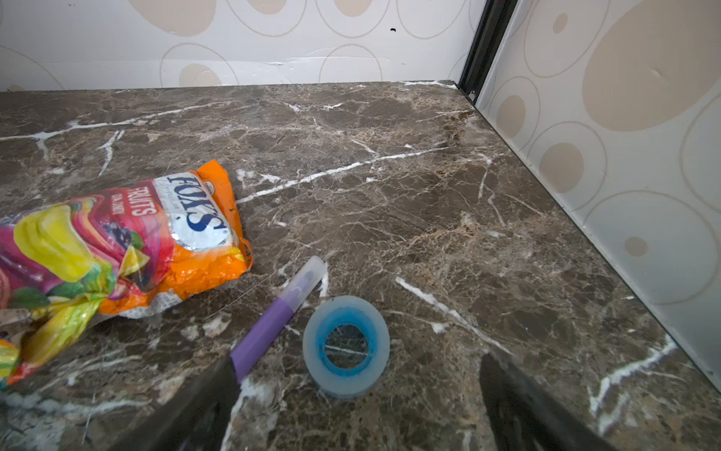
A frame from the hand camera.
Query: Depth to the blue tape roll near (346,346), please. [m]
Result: 0.157 meters.
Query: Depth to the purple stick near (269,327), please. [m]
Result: 0.150 meters.
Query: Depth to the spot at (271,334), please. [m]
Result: 0.150 meters.
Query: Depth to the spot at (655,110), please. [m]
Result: 0.226 meters.
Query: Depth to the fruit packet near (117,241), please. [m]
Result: 0.135 meters.
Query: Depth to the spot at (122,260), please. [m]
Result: 0.133 meters.
